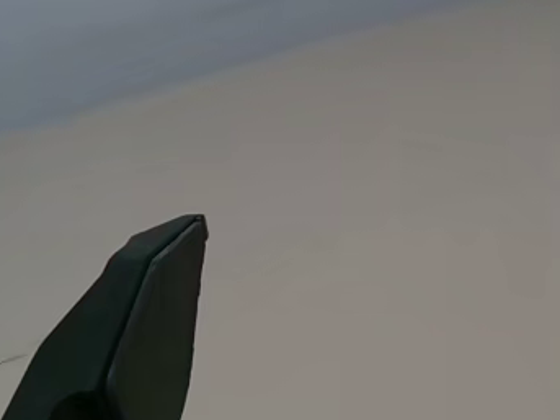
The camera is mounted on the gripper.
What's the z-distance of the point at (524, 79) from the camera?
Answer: 67.9 centimetres.
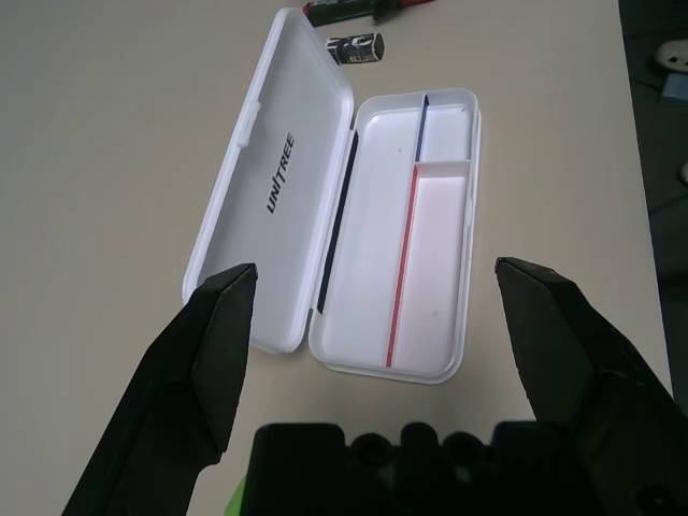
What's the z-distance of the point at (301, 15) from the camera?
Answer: 25.7 centimetres.
